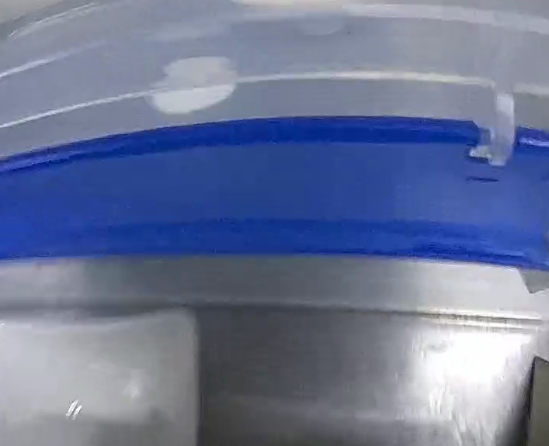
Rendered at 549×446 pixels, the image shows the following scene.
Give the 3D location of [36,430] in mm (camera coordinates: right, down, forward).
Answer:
(-106, 91, 180)

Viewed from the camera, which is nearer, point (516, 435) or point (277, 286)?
point (516, 435)

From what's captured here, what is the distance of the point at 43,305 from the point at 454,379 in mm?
191

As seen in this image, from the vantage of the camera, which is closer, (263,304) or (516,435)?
(516,435)

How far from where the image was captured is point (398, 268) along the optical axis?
7.69 inches

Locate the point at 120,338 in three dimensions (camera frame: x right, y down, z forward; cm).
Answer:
(-6.7, 5.0, 19.8)

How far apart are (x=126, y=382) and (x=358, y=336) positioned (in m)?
0.098

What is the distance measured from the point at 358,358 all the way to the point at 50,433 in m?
0.137

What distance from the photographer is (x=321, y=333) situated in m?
0.186

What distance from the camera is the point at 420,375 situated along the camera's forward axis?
0.172m

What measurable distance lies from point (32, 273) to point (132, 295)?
2.55 inches

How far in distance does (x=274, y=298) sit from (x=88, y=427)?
97 millimetres

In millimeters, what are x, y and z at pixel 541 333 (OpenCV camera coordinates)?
(111, 36, 171)

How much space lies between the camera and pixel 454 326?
0.179 meters

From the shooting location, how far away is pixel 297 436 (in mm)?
166

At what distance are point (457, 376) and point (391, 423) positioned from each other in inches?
1.25

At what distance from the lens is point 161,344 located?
19.4 centimetres

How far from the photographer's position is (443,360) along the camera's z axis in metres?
0.173

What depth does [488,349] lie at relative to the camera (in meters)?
0.172

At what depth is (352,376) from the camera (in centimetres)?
17.5
